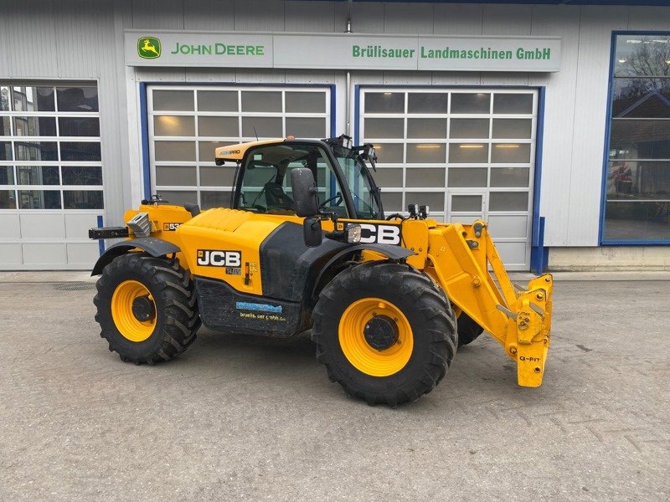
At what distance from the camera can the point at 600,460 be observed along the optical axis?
3.13 m

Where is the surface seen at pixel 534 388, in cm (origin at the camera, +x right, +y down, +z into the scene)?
(171, 118, 425)

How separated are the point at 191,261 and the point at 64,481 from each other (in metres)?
2.17

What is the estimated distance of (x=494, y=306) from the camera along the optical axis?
4.01 m

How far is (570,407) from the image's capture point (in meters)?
3.90

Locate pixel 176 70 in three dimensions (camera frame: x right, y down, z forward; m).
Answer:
(-3.15, -3.58, 9.84)

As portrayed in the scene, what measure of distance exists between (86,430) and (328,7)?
888 centimetres

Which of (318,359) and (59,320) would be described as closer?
(318,359)

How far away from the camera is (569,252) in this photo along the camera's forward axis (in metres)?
10.5

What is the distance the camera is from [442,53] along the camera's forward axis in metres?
9.76

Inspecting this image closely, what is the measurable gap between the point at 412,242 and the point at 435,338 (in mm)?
961

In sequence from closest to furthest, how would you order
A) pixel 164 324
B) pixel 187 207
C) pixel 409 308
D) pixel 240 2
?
1. pixel 409 308
2. pixel 164 324
3. pixel 187 207
4. pixel 240 2

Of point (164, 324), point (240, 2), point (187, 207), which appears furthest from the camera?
point (240, 2)

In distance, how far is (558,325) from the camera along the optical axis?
6.37 meters

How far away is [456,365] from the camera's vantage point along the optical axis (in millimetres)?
4836

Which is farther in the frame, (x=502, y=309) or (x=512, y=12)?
(x=512, y=12)

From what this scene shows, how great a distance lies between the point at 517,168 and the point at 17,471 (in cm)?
988

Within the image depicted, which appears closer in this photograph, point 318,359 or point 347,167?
point 318,359

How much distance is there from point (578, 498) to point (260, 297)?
2.76 m

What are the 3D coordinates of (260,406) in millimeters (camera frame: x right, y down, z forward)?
(-586, 1229, 3920)

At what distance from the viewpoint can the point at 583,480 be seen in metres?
2.93

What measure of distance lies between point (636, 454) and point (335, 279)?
236 centimetres

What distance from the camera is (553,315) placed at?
685cm
